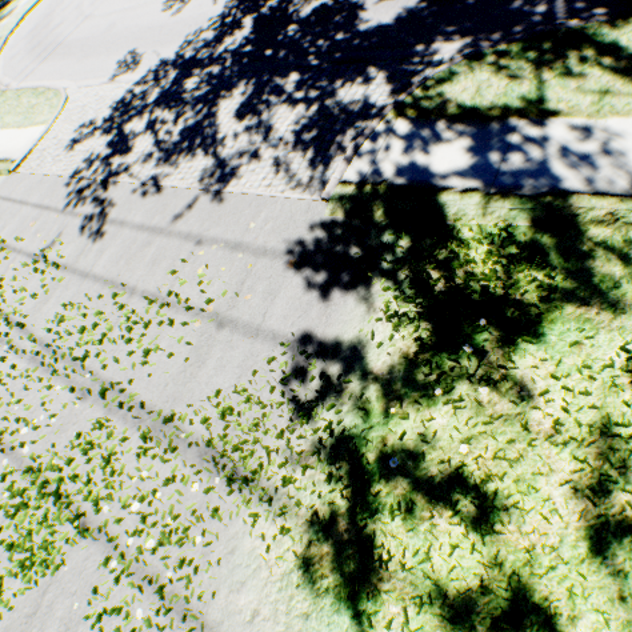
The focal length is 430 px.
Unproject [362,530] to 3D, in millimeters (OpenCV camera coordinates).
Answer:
(400, 1818, 3513)

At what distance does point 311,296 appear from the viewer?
17.1ft

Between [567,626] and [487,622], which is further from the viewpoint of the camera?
[487,622]

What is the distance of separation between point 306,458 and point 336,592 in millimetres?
1173

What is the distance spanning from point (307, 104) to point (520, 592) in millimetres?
7497

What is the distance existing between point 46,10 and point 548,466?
1141 inches

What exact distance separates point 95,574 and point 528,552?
416 centimetres

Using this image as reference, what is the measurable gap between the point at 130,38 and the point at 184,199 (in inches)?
390

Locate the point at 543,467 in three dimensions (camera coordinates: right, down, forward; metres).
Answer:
(1.81, 1.21, 3.20)

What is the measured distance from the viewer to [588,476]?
3.04 m

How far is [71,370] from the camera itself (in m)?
6.40

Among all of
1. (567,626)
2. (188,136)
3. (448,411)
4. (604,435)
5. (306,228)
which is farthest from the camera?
(188,136)

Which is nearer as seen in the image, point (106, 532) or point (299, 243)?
point (106, 532)

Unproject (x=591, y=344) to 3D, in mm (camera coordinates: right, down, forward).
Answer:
(2419, 255, 3542)

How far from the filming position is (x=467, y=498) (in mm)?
3321

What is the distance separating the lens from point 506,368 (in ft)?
12.2

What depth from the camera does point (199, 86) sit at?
988 cm

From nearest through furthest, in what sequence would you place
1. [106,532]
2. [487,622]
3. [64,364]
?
[487,622], [106,532], [64,364]

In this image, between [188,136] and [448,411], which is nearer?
[448,411]

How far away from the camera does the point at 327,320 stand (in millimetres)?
4920

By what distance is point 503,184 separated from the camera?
477 centimetres

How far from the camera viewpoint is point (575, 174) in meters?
4.45

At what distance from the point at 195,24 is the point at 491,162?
35.8 feet
